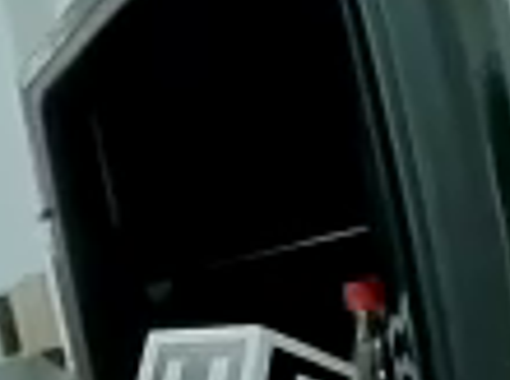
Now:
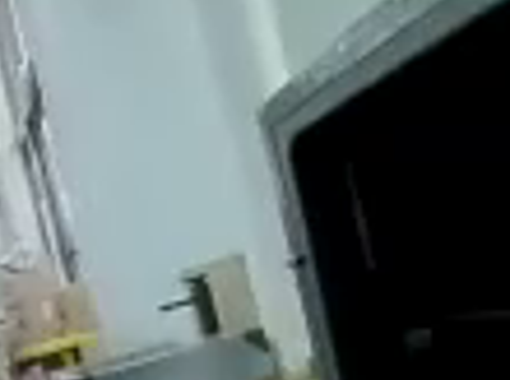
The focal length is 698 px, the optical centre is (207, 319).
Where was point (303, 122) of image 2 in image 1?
[51, 77]
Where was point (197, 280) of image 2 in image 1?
out of view
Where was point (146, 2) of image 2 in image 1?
out of view
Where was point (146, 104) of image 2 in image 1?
out of view
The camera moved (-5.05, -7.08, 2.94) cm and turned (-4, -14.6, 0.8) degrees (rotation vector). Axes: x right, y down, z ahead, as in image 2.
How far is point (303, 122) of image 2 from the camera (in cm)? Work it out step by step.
Same point in image 1: (51, 77)
Lens distortion: too large to triangulate
Depth by eye ≈ 41.9 cm
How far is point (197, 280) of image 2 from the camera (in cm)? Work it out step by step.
Same point in image 1: out of view, so can't triangulate
Depth by eye ≈ 197.6 cm
